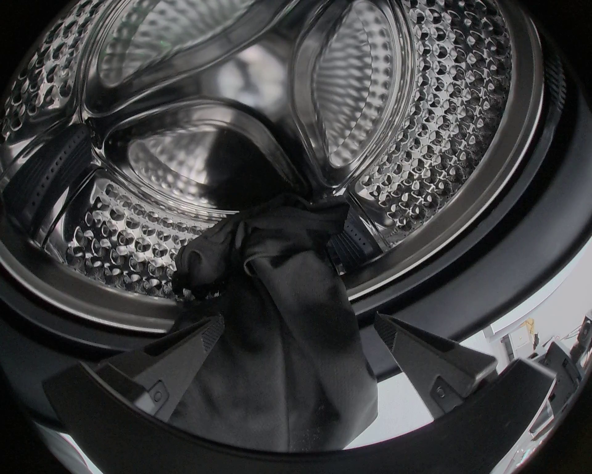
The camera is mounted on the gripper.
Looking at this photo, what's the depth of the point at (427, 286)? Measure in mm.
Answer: 107 millimeters
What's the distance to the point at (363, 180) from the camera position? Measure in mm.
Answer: 290 millimeters
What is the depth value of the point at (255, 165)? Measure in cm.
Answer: 23.3 centimeters
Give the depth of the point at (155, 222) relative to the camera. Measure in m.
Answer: 0.202 meters
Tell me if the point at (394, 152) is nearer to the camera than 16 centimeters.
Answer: No
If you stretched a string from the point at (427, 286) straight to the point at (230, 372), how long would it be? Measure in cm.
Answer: 16.7 centimeters
